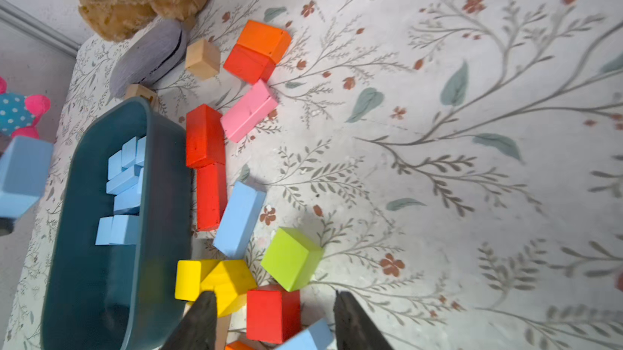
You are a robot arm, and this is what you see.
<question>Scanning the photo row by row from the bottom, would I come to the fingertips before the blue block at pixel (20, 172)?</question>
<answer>Yes.</answer>
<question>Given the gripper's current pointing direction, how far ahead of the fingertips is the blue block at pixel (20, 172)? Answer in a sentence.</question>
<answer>Projected onto the approach axis, the distance from the fingertips to the blue block at pixel (20, 172) comes to 2.1 inches.</answer>
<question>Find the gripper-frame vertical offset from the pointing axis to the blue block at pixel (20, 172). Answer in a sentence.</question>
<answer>In the gripper's own frame, the vertical correction needed to align with the blue block at pixel (20, 172) is 1.0 inches up.</answer>
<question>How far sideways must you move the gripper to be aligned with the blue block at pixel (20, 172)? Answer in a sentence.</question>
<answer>The TCP must translate sideways to align with the blue block at pixel (20, 172), by 5.4 inches to the left.</answer>
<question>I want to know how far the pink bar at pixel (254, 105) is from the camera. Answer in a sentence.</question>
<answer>From the viewpoint of this photo, the pink bar at pixel (254, 105) is 9.8 inches away.</answer>
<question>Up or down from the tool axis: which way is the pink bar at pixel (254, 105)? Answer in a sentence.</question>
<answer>For pointing at the pink bar at pixel (254, 105), the required vertical shift in gripper coordinates is up.</answer>
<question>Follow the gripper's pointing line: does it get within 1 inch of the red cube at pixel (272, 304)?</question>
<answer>No</answer>
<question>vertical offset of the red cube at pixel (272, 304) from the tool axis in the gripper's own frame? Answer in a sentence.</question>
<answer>In the gripper's own frame, the vertical correction needed to align with the red cube at pixel (272, 304) is 2.8 inches down.</answer>
